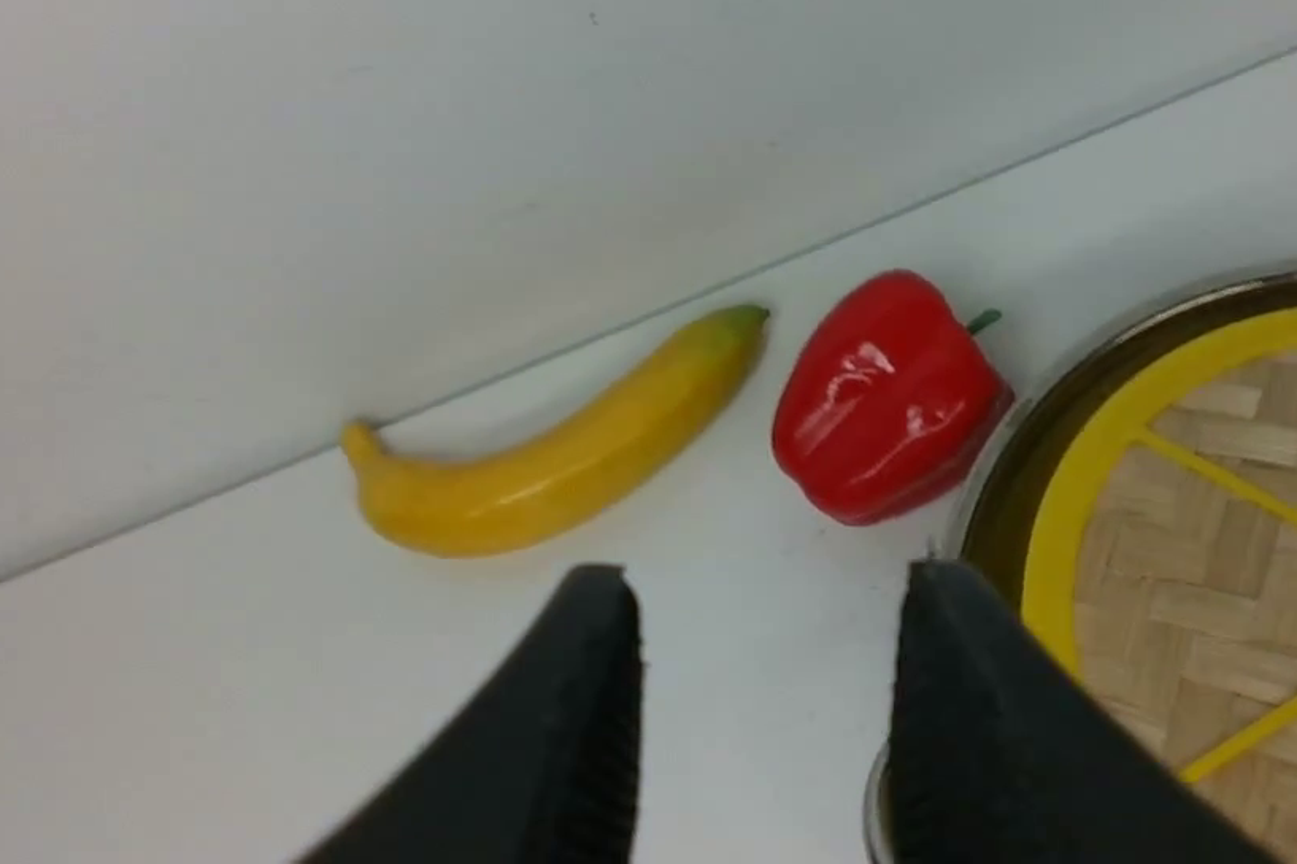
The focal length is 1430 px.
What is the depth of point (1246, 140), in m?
0.623
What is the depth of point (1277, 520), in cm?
41.5
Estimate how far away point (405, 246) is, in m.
0.543
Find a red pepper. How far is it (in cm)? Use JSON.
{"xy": [894, 401], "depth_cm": 51.0}
